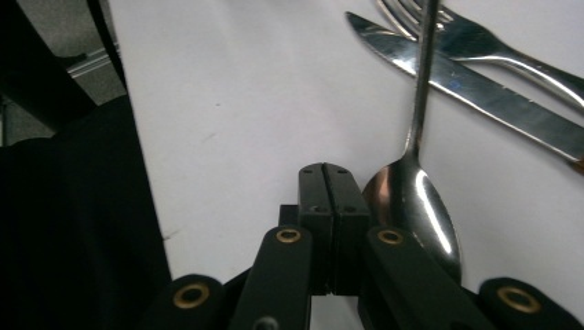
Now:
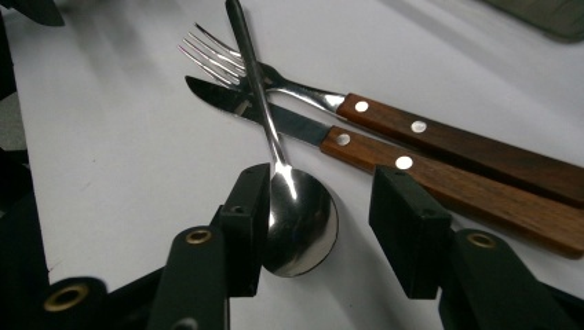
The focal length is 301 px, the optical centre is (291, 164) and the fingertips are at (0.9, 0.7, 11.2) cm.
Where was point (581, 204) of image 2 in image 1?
out of view
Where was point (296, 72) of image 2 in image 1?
[520, 41]
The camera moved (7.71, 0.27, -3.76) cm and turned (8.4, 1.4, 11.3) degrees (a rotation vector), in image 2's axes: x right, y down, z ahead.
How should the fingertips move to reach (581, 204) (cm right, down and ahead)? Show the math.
Match in image 1: out of view, so can't triangulate
Estimated depth ≈ 10.0 cm
Right of the camera = (x − centre x) × depth ÷ focal length = (581 − 291) × 10.0 ÷ 301 = 9.6 cm
Down from the camera = (y − centre y) × depth ÷ focal length = (204 − 164) × 10.0 ÷ 301 = 1.3 cm
Offset = (right, down, depth) − fingertips = (9.6, 1.3, 10.0) − (0.9, 0.7, 11.2) = (8.7, 0.6, -1.2) cm
Is that point where the fingertips would close? no
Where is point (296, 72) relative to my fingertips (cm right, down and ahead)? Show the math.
Match in image 1: (520, 41)
Lens distortion: small
With the camera's turn undone = (520, 41) rotated by (-8.4, -1.4, -11.3) degrees = (474, 53)
Shift in x = 474 − 296 = 178 px
Pixels from centre = 474 − 291 = 183 px
Depth = (focal length × move right − pixels from centre × move ahead) ÷ shift = (301 × 7.71 − 183 × (-3.76)) ÷ 178 = (2320.71 − (-688.08)) ÷ 178 = 3008.79 ÷ 178 = 16.9 cm
Right of the camera = (x − centre x) × depth ÷ focal length = (296 − 291) × 16.9 ÷ 301 = 0.3 cm
Down from the camera = (y − centre y) × depth ÷ focal length = (72 − 164) × 16.9 ÷ 301 = -5.2 cm
Offset = (right, down, depth) − fingertips = (0.3, -5.2, 16.9) − (0.9, 0.7, 11.2) = (-0.6, -5.9, 5.7) cm
Is that point where the fingertips would close? no
